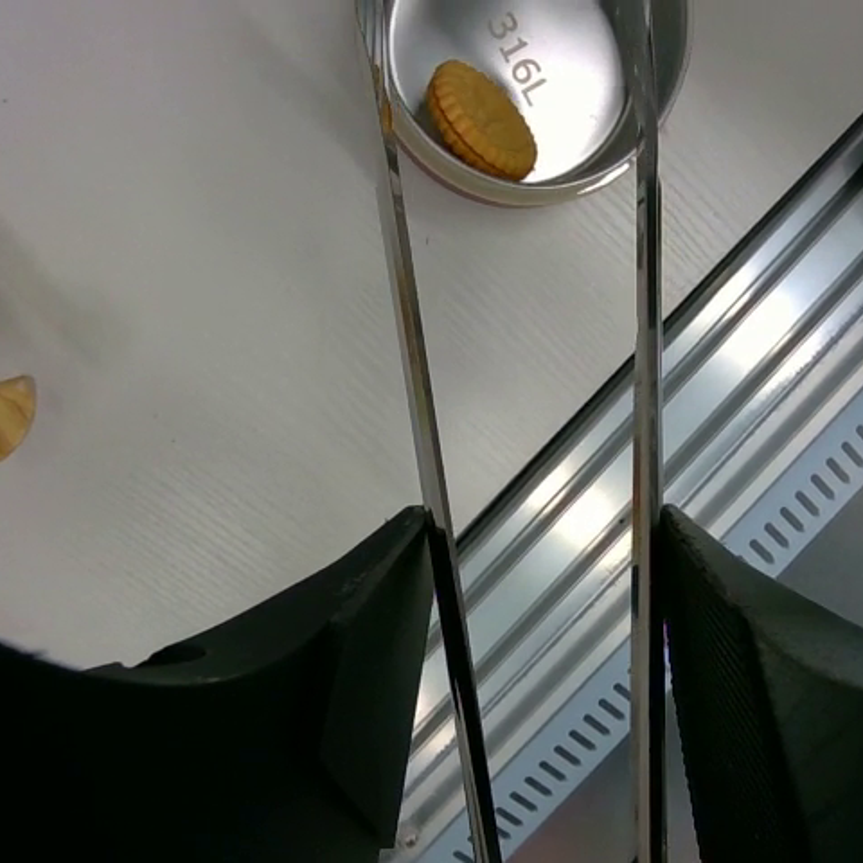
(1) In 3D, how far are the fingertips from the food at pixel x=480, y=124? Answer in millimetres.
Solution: Something like 159mm.
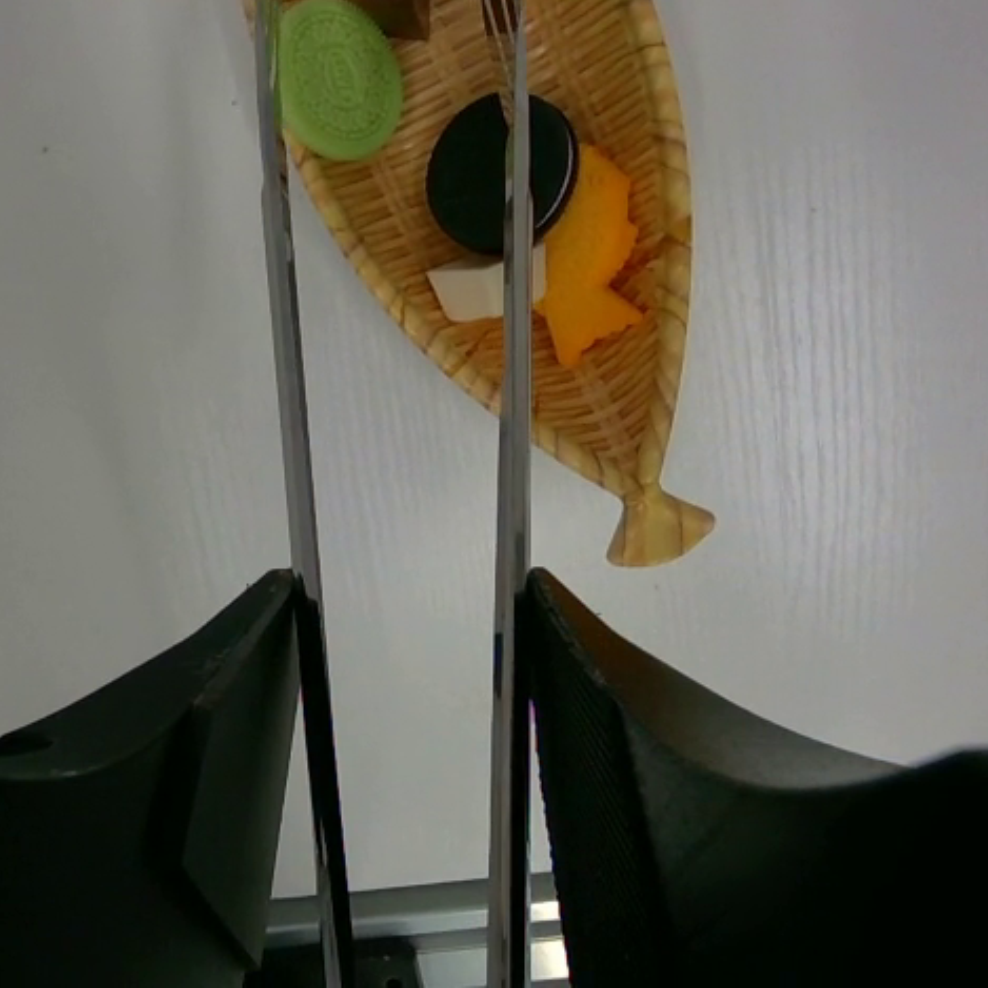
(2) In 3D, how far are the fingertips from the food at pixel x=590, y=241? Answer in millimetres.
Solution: Something like 139mm.
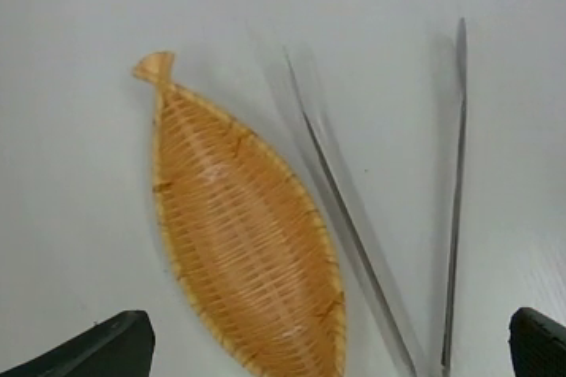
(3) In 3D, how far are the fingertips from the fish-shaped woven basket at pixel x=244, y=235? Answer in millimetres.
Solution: Something like 304mm.
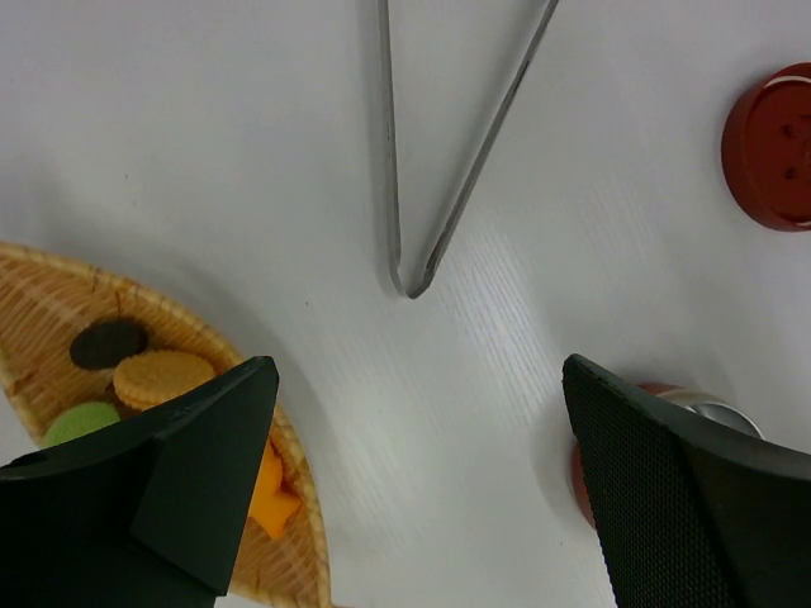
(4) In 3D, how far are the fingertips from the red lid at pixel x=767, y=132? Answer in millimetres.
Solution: Something like 347mm.
